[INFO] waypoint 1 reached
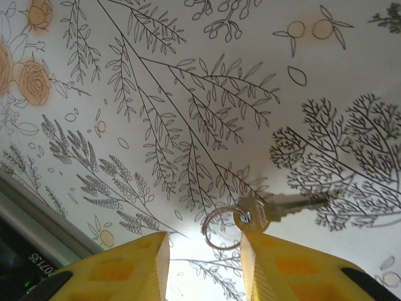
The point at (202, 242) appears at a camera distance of 12.1 cm.
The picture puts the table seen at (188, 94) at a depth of 11.1 cm.
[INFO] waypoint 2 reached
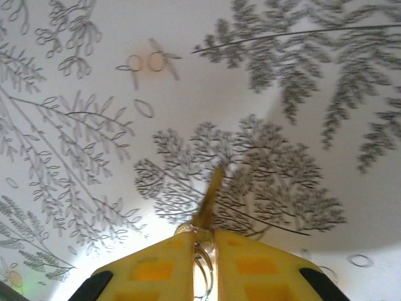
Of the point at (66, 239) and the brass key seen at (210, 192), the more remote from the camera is the point at (66, 239).
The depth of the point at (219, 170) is 8.8 cm.
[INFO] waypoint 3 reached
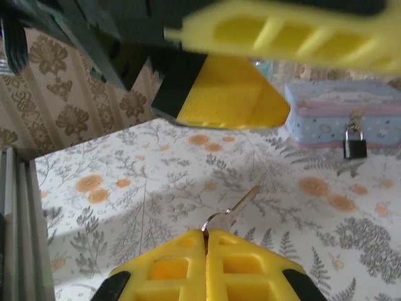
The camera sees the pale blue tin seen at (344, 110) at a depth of 37.1 cm.
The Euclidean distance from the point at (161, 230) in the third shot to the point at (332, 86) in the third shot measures 39.0 cm.
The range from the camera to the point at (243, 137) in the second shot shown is 8.3 cm.
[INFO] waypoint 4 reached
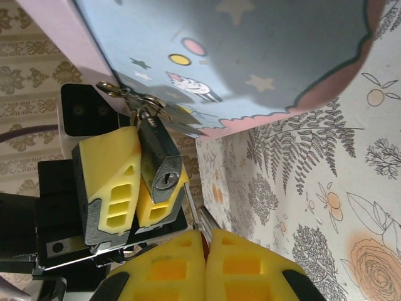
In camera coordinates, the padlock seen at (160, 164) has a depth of 10.2 cm.
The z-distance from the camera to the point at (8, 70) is 59.0 cm.
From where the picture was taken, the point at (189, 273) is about 6.3 cm away.
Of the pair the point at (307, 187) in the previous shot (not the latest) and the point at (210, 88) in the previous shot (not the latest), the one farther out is the point at (307, 187) in the previous shot (not the latest).
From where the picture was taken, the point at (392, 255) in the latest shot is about 11.5 cm away.
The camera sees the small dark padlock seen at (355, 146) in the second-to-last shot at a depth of 37.4 cm.
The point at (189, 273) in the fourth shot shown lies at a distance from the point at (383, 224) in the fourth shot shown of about 10.6 cm.
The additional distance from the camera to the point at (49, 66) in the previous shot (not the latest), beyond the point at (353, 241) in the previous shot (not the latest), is 21.2 cm.
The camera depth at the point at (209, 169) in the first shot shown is 11.4 cm.
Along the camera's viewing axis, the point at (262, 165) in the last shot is 24.3 cm out.
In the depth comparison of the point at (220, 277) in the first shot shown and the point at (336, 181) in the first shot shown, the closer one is the point at (336, 181) in the first shot shown.
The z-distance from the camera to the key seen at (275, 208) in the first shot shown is 10.4 cm.
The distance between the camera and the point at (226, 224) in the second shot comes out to 9.2 cm.
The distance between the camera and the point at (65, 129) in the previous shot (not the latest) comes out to 53.5 cm.
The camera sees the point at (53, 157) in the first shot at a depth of 15.3 cm.
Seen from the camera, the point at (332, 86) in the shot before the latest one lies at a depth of 44.5 cm.
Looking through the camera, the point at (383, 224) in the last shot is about 11.7 cm away.
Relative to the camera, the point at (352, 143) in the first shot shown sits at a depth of 8.9 cm.
